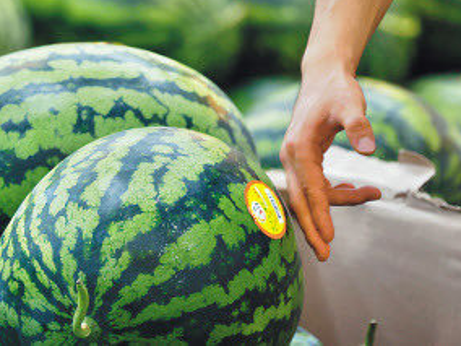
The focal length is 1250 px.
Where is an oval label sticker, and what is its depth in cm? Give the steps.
Location: (265, 208)
Endpoints: (250, 182), (280, 237)
Size in the image = sqrt((280 - 250)^2 + (237 - 182)^2) = 63 px
Real size ≈ 4.6 cm
Distance = focal length * real size / size in the image = 1250 * 4.6 / 63 = 91.3 cm
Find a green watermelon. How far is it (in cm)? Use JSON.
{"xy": [34, 135], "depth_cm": 103.5}
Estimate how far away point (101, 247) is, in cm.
87.0
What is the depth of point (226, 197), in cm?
90.0
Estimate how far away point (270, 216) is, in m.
0.919
